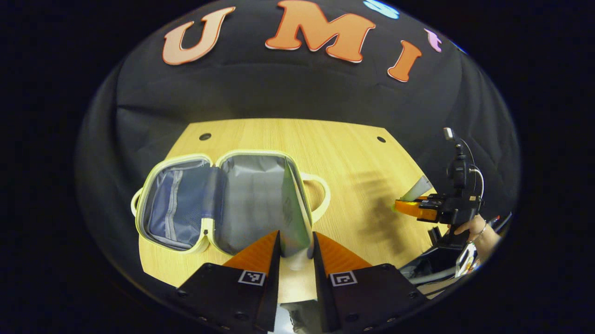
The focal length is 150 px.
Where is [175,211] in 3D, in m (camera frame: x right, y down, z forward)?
(-0.306, 0.120, 0.270)

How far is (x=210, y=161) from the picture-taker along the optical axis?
0.372 metres

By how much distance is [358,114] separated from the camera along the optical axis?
0.693 metres

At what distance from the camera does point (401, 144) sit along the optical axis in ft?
3.109

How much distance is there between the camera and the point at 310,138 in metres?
0.620

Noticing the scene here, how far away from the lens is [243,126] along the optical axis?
633 mm

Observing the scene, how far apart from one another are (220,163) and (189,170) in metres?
0.118

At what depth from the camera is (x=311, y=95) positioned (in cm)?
56.9

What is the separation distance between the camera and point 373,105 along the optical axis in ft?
2.074

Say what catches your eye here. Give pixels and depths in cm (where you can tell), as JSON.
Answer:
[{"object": "wooden table", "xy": [353, 157], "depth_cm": 56.4}, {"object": "green-and-white tube", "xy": [293, 208]}]

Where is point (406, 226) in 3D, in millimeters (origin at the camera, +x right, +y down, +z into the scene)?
(358, 212, 356)

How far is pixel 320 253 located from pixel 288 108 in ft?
2.149

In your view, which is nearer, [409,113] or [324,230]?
[324,230]

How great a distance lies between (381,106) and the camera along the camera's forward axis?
644mm

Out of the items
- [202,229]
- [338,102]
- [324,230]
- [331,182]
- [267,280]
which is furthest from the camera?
[338,102]

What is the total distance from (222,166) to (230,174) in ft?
0.141

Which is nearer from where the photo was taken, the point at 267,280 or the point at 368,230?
the point at 267,280

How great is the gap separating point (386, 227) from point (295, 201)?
0.385 m
